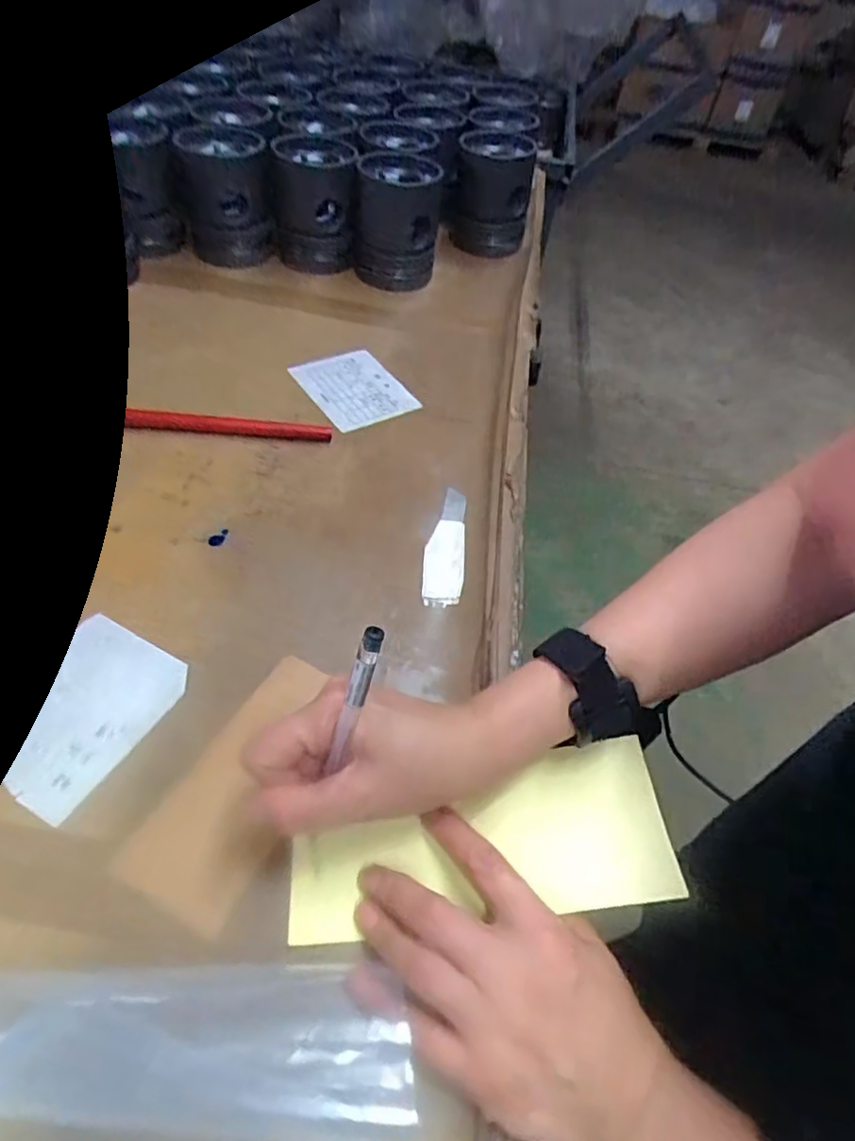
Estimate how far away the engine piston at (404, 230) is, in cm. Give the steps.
Edge pixels: (399, 153), (392, 291)
Real span ≈ 16.4 cm
Apparent span = √((399 − 392)² + (291 − 153)²) = 138 px
Focal length ≈ 620 px
Distance from the camera = focal length × real span ÷ apparent span = 620 × 16.4 ÷ 138 = 73.7 cm
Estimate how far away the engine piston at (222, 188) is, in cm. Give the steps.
Edge pixels: (217, 125), (234, 269)
Real span ≈ 16.4 cm
Apparent span = √((234 − 217)² + (269 − 125)²) = 145 px
Distance from the camera = focal length × real span ÷ apparent span = 620 × 16.4 ÷ 145 = 70.1 cm
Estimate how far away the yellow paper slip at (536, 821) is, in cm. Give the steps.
Edge pixels: (287, 942), (664, 818)
Real span ≈ 20.2 cm
Apparent span = √((664 − 287)² + (942 − 818)²) = 397 px
Distance from the camera = focal length × real span ÷ apparent span = 620 × 20.2 ÷ 397 = 31.5 cm
